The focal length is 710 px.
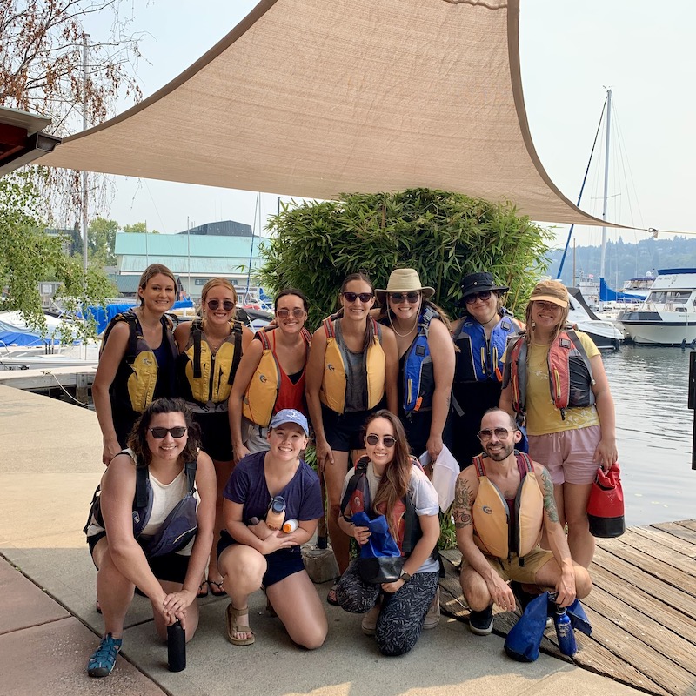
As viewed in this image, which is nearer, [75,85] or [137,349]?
[137,349]

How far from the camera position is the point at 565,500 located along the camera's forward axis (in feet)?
12.3

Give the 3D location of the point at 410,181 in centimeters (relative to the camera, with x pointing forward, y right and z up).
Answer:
(538, 47, 127)

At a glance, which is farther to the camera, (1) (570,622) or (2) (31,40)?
(2) (31,40)

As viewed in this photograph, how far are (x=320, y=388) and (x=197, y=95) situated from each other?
1.76 meters

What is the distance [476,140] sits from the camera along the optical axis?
4.51 metres

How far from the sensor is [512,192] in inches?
204

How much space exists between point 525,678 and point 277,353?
194cm

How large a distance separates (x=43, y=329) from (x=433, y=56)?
1030 cm

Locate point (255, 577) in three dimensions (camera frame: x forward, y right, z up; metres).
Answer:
(3.25, -0.43, -1.06)

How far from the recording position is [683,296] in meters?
34.6

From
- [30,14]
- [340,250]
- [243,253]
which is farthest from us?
[243,253]

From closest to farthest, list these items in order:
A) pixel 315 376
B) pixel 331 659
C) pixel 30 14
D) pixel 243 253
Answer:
pixel 331 659 < pixel 315 376 < pixel 30 14 < pixel 243 253

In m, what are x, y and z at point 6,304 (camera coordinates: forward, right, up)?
(11.05, -5.34, 0.67)

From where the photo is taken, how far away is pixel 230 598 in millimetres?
3836

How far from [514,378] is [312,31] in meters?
2.05

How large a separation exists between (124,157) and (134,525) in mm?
2799

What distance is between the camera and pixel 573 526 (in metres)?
3.75

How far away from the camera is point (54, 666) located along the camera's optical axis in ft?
9.91

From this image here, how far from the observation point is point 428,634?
3420 mm

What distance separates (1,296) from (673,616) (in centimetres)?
1047

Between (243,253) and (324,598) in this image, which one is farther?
(243,253)

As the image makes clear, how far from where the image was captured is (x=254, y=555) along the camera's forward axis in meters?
3.29
